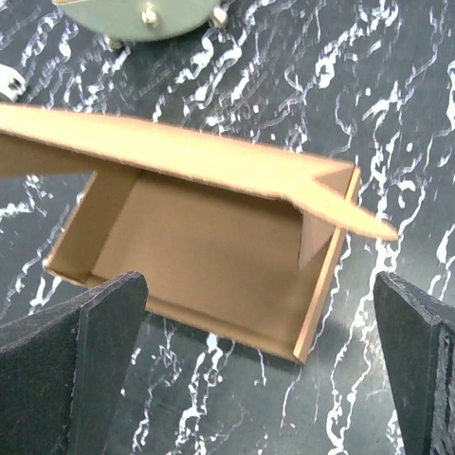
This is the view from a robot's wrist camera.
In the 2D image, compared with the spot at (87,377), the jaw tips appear higher.
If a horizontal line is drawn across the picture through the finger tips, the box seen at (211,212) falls above it.
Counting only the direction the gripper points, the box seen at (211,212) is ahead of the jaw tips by 0.229 meters.
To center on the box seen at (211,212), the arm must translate left.
